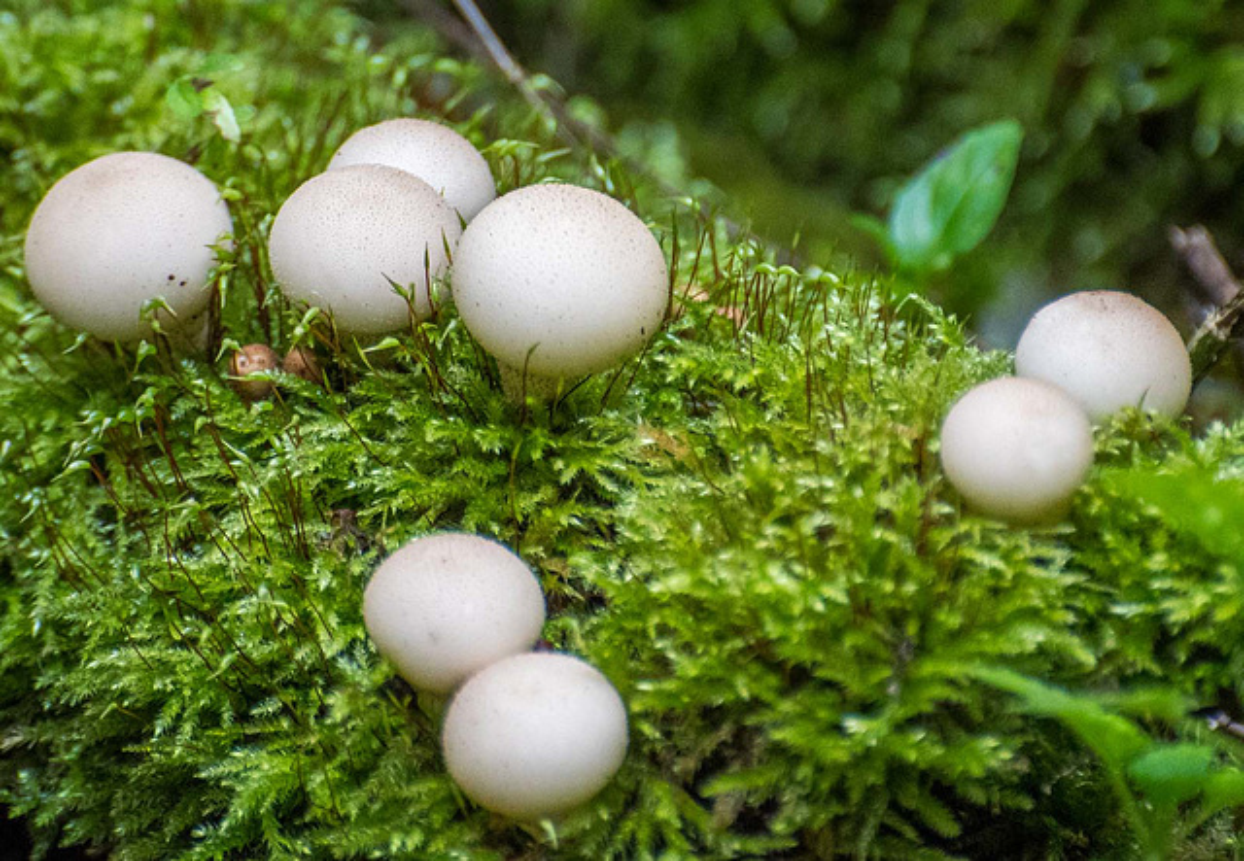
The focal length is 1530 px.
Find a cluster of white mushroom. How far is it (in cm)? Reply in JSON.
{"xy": [364, 253], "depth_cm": 20.3}
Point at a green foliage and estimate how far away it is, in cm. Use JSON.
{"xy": [953, 199], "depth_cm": 23.1}
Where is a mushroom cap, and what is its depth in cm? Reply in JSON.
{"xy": [560, 280], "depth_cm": 19.1}
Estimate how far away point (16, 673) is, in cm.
21.3
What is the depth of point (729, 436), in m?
0.20
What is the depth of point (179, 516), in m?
0.21
